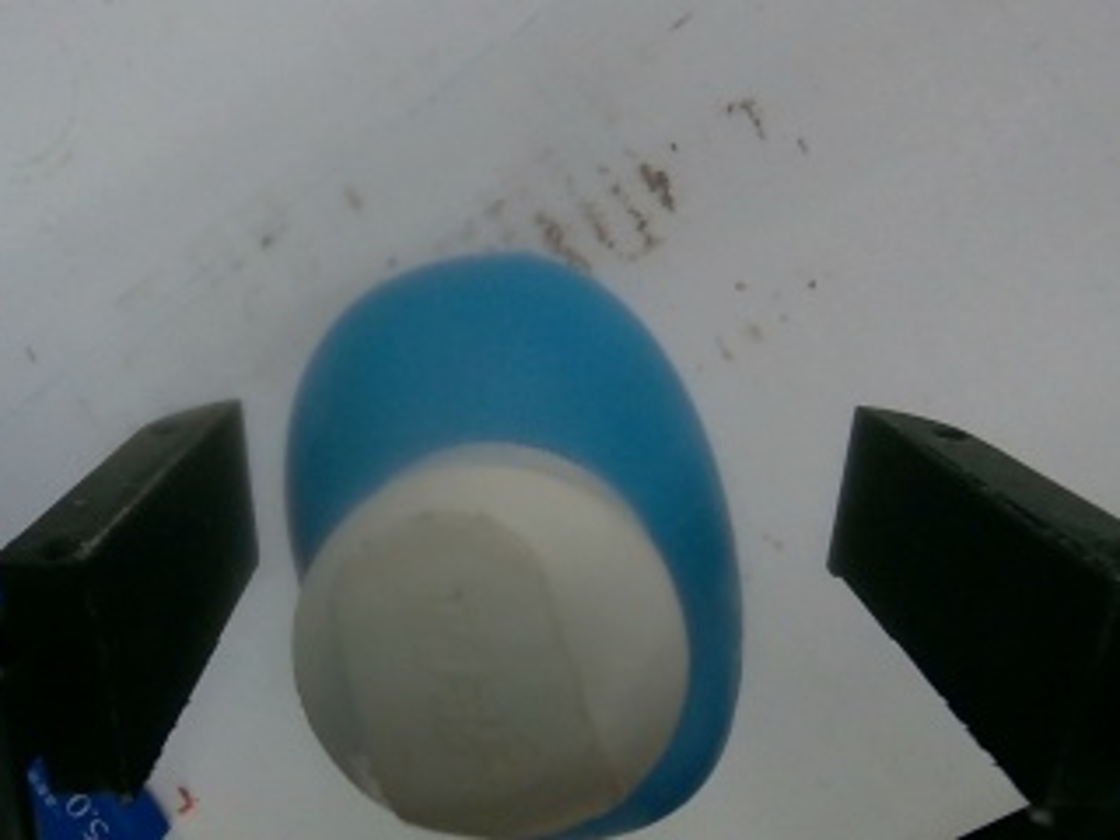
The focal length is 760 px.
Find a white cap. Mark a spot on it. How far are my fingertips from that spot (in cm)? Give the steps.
Where the fingertips would meet: pixel (534, 471), depth ~ 11.4 cm
White cap: pixel (491, 652), depth ~ 5.4 cm
Forward = object depth - fingertip depth = 5.4 - 11.4 = -6.0 cm
Right of the fingertips ~ -0.8 cm
Down from the fingertips ~ 0.9 cm
Straight-line distance = sqrt(forward**2 + right**2 + down**2) = sqrt((-6.0)**2 + (-0.8)**2 + 0.9**2) = 6.1 cm
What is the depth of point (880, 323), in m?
0.232
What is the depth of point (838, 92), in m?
0.223
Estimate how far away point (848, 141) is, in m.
0.225
